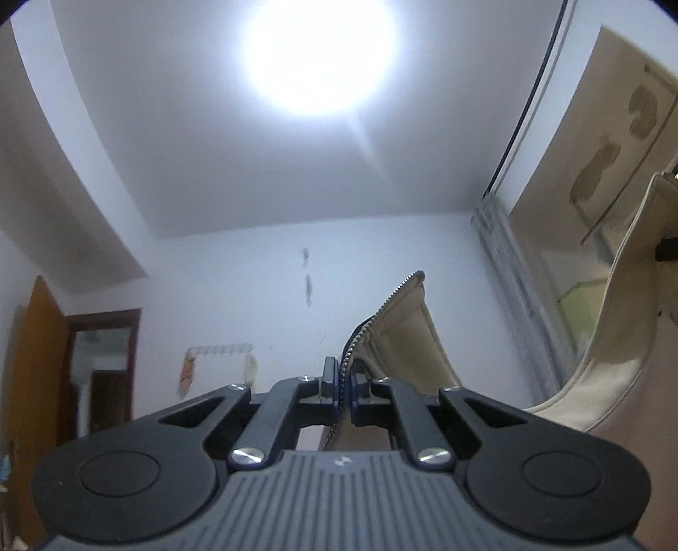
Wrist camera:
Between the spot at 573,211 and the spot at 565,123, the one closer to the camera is the spot at 565,123.
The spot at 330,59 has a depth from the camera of one hundred forty-three centimetres.
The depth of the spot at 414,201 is two hundred fifty-four centimetres.
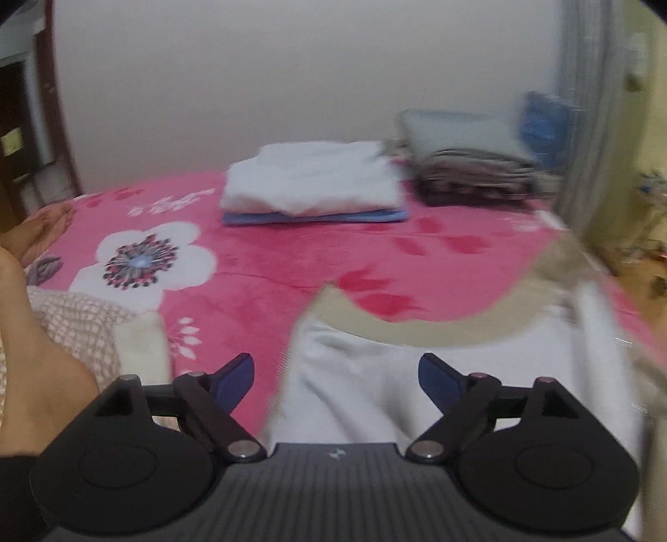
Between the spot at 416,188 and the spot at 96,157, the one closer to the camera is the spot at 416,188.
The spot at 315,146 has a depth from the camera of fifty-four centimetres.
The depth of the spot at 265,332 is thirty-one centimetres.
